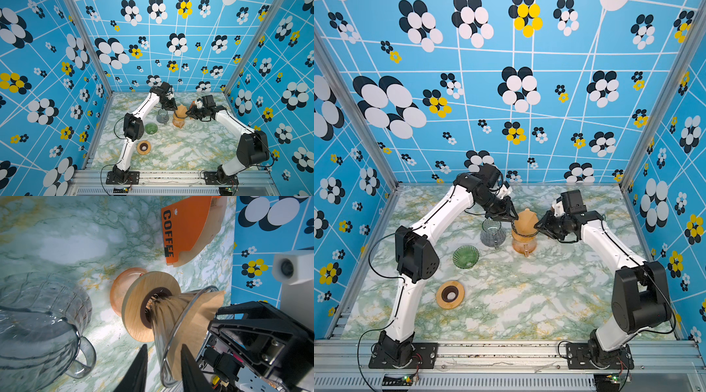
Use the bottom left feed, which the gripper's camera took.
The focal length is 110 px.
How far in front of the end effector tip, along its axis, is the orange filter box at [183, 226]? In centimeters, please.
17.1
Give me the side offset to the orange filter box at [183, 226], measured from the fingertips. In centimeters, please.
4.0 to the right
